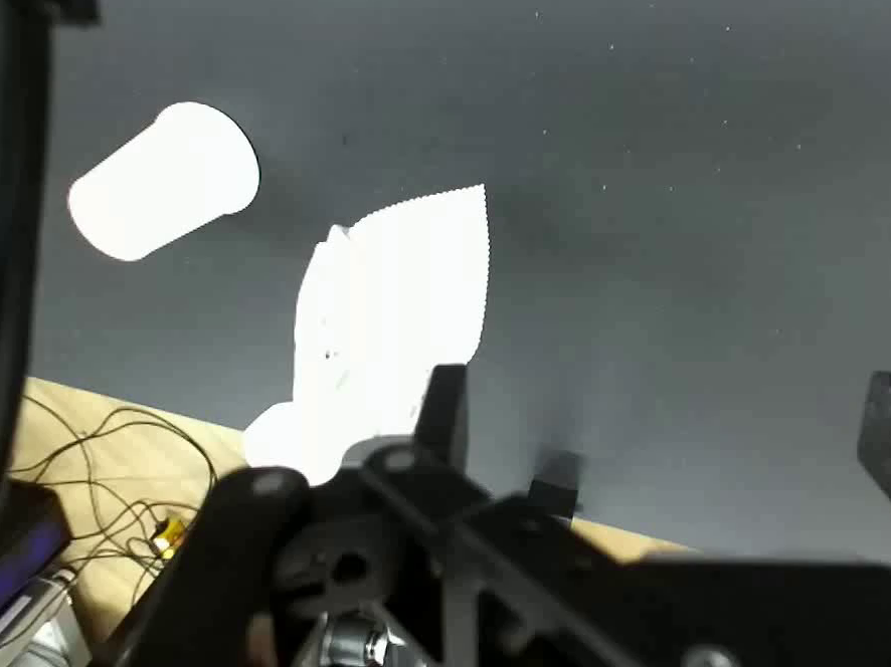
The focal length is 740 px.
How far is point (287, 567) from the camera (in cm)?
10.0
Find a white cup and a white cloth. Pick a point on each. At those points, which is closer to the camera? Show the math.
White cup: at (165, 182), depth ≈ 50.0 cm
White cloth: at (401, 291), depth ≈ 32.8 cm
Compare the depths: 32.8 < 50.0
Answer: white cloth
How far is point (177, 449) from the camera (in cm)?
205.7
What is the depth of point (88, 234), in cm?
49.9
